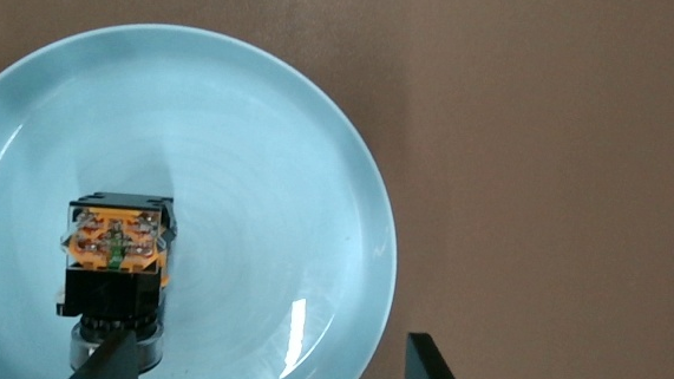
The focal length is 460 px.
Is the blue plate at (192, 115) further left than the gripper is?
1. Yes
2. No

1

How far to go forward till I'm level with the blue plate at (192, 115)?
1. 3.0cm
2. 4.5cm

1

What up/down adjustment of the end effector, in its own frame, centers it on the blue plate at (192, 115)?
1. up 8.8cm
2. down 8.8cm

1

